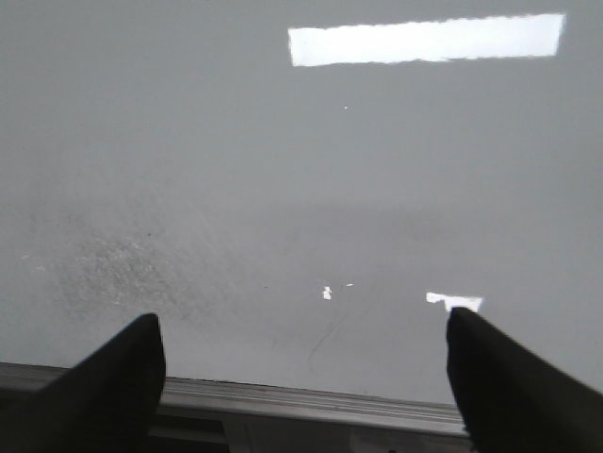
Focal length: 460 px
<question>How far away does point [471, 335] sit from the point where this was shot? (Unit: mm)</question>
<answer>98 millimetres.</answer>
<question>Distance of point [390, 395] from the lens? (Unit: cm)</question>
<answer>31 centimetres.</answer>
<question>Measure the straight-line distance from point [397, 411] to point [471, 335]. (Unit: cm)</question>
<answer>23 centimetres.</answer>
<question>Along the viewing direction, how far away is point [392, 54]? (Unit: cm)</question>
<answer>33 centimetres.</answer>
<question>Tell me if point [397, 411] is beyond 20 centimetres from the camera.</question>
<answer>Yes.</answer>
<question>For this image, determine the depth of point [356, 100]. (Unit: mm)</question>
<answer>330 millimetres.</answer>
